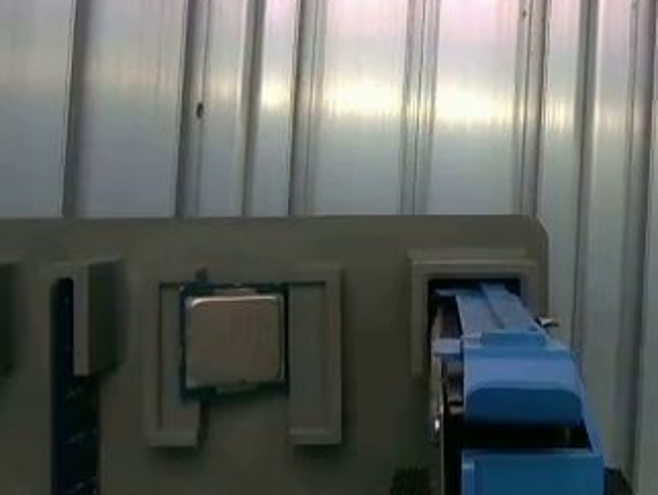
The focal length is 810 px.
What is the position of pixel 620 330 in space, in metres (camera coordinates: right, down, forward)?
(0.104, 0.030, 0.282)

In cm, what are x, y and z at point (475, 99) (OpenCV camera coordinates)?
(5.2, -5.3, 28.5)

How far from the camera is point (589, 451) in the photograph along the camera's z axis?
12.0 cm

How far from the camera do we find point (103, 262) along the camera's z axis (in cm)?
28.2

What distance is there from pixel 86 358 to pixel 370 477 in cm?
10.1

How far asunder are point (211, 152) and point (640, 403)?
0.178 metres

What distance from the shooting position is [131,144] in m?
0.300

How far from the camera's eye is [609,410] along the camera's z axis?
0.930 feet

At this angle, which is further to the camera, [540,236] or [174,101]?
[174,101]

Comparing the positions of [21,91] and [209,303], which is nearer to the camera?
[209,303]

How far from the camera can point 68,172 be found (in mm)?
304

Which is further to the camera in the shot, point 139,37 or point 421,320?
point 139,37

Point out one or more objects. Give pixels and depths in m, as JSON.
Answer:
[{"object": "small square silver chip", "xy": [233, 338], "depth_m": 0.280}]

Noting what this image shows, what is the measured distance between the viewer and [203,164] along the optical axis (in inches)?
11.76

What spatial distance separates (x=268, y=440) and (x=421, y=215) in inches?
3.66

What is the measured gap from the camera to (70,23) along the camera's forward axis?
301 millimetres

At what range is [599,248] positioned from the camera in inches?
11.08

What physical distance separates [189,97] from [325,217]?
0.224 ft
